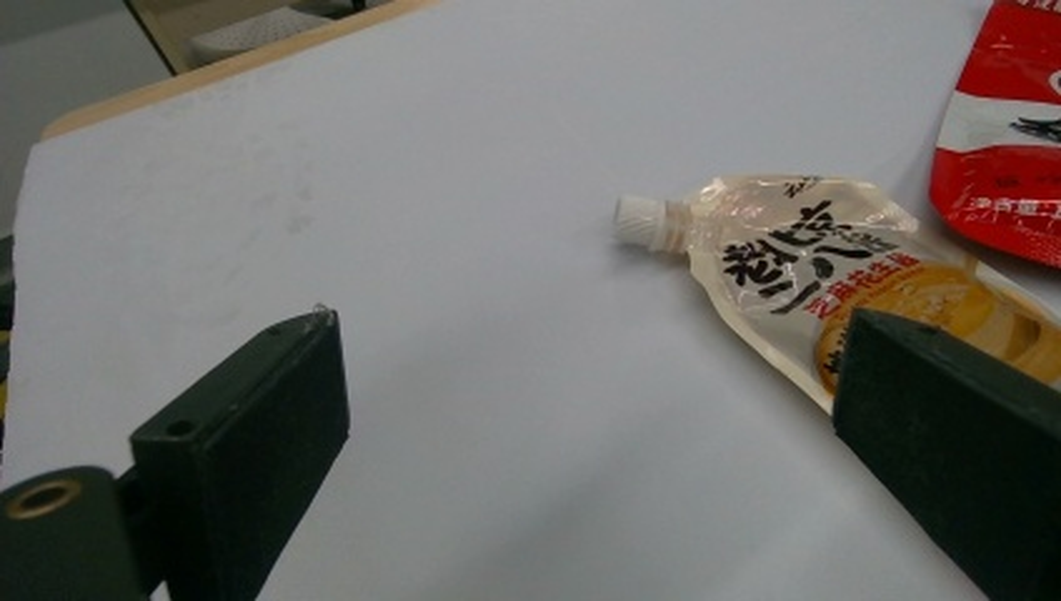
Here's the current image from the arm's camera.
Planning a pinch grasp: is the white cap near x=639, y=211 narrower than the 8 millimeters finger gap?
No.
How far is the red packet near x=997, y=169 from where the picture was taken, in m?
Approx. 0.198 meters.
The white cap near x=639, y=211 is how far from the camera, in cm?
Approx. 19.9 centimeters.
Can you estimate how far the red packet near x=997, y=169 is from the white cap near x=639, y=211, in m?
Approx. 0.132 meters.
